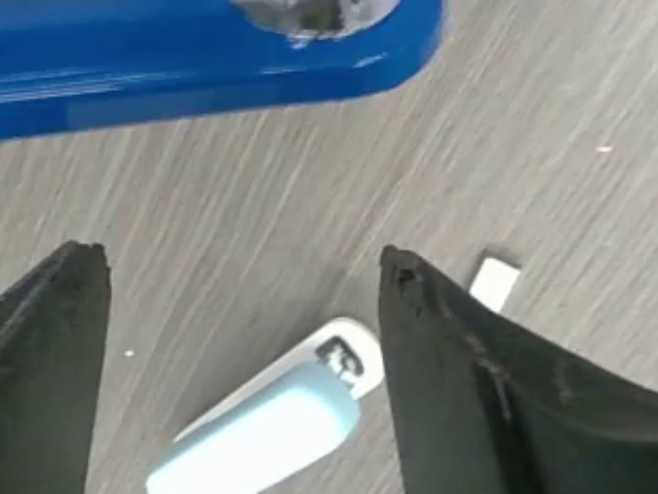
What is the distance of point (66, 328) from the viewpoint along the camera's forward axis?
0.12 metres

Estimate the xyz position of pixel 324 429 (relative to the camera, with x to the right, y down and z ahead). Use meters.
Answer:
(-0.002, 0.059, 0.279)

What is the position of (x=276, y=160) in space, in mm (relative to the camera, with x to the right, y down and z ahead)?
(-20, -33, 313)

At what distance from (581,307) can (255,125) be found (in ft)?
0.44

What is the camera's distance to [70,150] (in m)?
0.34

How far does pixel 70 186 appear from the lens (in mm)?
341

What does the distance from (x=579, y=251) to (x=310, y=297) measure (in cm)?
10.1

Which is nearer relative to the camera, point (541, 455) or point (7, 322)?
point (541, 455)

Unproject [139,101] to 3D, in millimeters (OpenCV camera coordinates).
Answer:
(-25, -19, 104)

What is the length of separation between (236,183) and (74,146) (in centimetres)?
7.3

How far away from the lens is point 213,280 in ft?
1.10

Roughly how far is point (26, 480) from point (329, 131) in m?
0.22

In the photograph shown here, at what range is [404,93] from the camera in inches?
11.52

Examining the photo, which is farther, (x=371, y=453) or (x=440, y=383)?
(x=371, y=453)

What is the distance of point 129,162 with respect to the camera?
330 millimetres

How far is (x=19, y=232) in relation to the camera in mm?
355

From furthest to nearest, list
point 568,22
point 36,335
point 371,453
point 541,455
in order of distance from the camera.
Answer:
1. point 371,453
2. point 568,22
3. point 36,335
4. point 541,455

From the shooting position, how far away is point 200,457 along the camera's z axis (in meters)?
0.31

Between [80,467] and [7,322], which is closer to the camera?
[7,322]

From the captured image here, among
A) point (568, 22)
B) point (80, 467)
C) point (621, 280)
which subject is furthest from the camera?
point (621, 280)

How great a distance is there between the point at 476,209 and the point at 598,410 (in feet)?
0.73

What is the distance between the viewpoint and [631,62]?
0.27 meters

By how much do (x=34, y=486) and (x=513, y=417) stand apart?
0.188 feet
